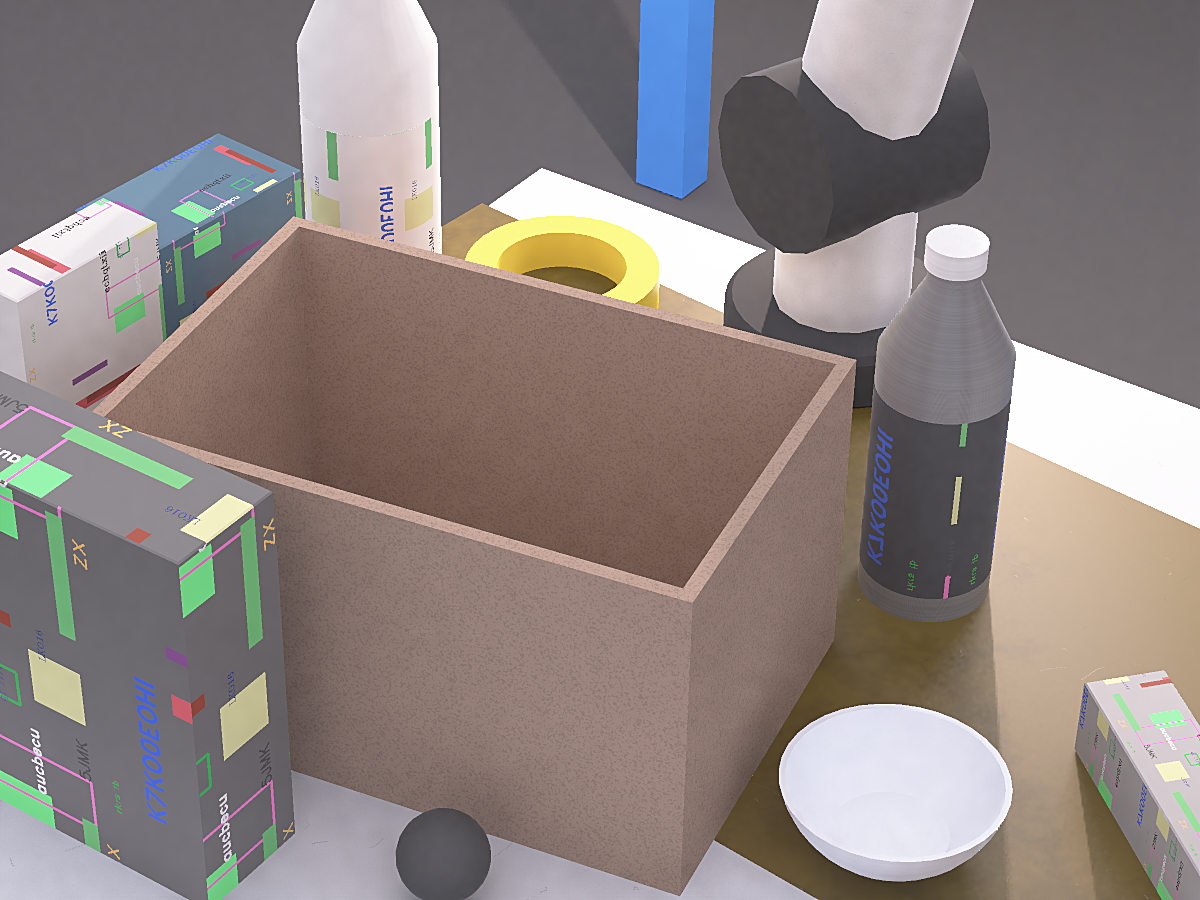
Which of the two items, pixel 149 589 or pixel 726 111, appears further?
pixel 726 111

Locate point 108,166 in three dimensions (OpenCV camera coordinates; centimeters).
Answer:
(-55.1, -31.8, 326.3)

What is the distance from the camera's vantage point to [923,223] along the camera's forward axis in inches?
125.57

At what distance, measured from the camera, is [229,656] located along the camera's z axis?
1242 mm

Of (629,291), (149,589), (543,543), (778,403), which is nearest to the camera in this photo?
(149,589)

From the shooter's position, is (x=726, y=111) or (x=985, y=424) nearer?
(x=985, y=424)

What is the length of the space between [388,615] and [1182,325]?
6.187 feet

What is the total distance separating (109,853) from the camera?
1325mm

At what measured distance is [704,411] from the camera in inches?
55.40

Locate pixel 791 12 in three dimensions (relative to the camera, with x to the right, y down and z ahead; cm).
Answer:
(23.6, -54.0, 359.0)

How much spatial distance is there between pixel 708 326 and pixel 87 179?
1972 millimetres

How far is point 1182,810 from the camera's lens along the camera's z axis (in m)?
1.301

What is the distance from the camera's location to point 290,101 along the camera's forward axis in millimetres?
3389

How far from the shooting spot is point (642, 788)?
1286 mm

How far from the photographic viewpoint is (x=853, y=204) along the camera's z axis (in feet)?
5.075

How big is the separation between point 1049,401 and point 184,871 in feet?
1.949

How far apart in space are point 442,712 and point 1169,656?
1.259ft
